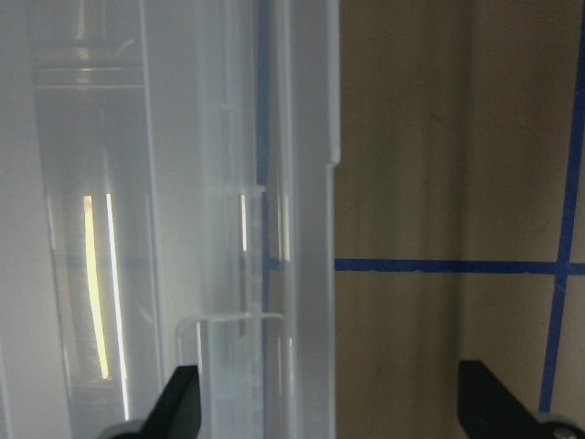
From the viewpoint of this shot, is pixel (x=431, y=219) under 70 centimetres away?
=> Yes
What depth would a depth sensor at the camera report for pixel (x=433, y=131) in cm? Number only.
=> 31.9
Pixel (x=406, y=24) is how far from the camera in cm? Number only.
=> 30.7
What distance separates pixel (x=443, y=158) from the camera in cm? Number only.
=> 32.2
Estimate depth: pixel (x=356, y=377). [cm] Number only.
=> 34.9
